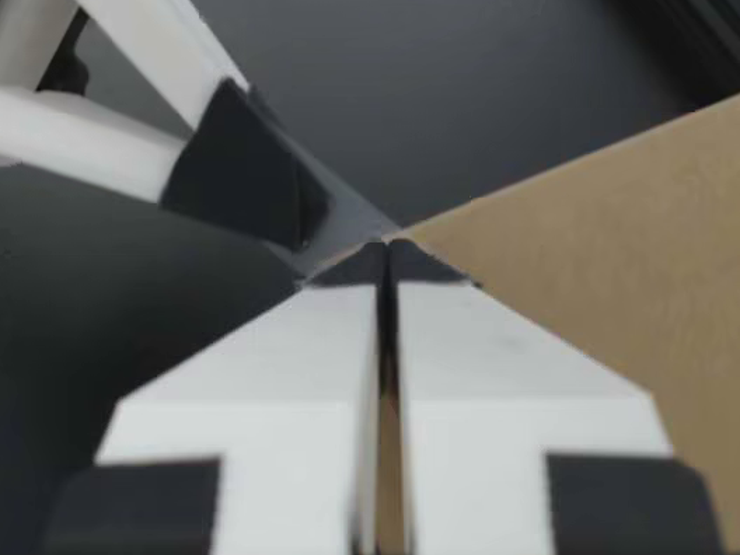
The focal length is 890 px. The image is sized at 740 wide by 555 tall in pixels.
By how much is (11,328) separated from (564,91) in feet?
0.702

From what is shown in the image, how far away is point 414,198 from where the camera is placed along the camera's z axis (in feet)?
1.030

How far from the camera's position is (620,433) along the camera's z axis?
2.52 inches

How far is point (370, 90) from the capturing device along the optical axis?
33.4 centimetres

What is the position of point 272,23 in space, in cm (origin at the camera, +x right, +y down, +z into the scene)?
(-3.8, -9.8, 34.6)

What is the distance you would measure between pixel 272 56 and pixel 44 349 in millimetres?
137

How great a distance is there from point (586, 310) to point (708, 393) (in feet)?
0.081

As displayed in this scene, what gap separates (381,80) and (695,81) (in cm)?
12.2

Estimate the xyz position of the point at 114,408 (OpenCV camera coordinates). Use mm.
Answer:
(-79, 40, 275)

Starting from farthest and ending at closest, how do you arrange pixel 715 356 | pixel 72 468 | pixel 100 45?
pixel 100 45 → pixel 72 468 → pixel 715 356

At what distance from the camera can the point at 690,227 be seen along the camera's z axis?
0.523 ft

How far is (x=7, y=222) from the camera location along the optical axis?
30.1 cm

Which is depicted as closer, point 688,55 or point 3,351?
point 3,351

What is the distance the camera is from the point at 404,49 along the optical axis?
0.344m

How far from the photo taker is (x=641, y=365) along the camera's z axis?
0.153 metres

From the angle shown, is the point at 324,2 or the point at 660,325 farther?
the point at 324,2

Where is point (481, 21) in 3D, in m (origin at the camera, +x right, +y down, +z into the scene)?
(0.044, -0.101, 0.352)

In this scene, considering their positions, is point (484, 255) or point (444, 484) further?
point (484, 255)

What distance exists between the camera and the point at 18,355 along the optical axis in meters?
0.280

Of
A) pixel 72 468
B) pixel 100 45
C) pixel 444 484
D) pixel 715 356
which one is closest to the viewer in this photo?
pixel 444 484

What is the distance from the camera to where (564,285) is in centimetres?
15.6

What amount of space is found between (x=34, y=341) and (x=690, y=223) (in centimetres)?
20.7

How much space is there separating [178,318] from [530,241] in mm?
160
